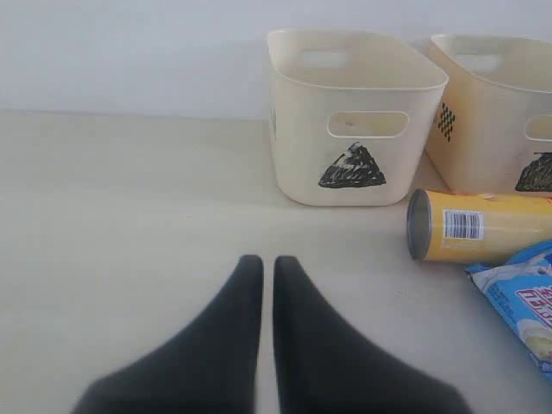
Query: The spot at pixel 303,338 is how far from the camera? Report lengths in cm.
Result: From the viewpoint of this photo, the spot at pixel 303,338 is 7.5 centimetres away.
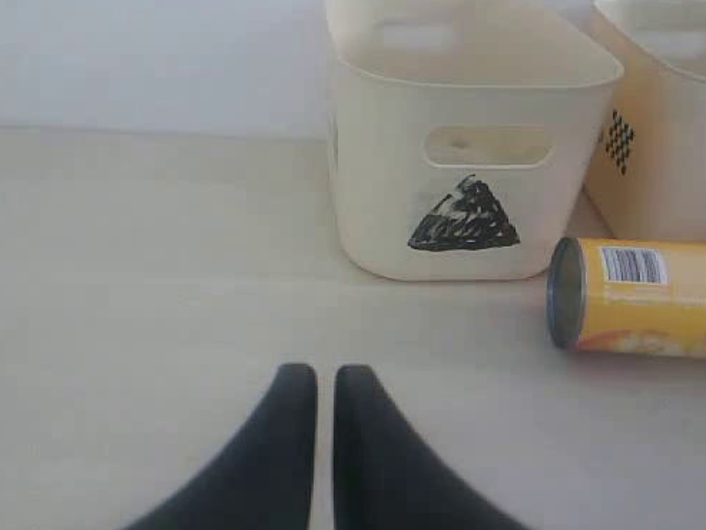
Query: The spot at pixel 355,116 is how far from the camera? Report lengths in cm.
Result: From the viewpoint of this photo, the spot at pixel 355,116 is 42.9 centimetres away.
